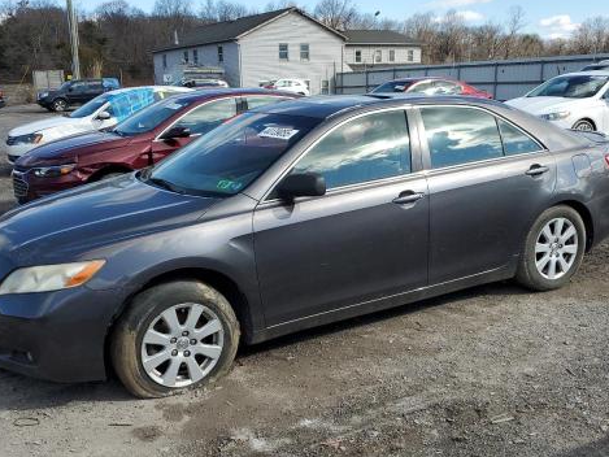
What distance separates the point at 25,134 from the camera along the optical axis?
11.9 meters

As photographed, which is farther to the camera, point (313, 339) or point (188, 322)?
point (313, 339)

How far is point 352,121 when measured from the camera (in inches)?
175

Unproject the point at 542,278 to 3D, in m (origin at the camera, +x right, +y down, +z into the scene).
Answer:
(1.90, 0.40, 5.31)

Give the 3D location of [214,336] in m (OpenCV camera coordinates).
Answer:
(-0.54, 0.65, 3.89)

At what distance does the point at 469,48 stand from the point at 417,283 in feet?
268

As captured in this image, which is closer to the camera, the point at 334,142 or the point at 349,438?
the point at 349,438

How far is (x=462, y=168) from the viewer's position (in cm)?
476

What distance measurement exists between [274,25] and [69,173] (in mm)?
48667

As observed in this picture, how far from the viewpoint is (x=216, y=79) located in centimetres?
3741

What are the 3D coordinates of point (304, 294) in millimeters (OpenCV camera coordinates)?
(-1, 414, 4120)

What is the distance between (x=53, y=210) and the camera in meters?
4.21

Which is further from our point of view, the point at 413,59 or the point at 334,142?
the point at 413,59

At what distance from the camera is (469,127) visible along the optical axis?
4928 mm

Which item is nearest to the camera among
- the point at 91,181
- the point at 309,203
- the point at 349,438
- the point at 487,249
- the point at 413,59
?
the point at 349,438

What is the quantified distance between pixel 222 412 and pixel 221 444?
0.33 meters

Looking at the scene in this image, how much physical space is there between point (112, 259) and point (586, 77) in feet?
38.2

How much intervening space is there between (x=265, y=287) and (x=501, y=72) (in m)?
29.7

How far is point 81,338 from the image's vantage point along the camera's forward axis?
351 centimetres

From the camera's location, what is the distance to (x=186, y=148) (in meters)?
5.13

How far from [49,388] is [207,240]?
138 cm

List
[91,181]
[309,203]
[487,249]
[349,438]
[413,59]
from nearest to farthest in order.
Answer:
1. [349,438]
2. [309,203]
3. [487,249]
4. [91,181]
5. [413,59]

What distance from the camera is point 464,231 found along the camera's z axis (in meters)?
4.72
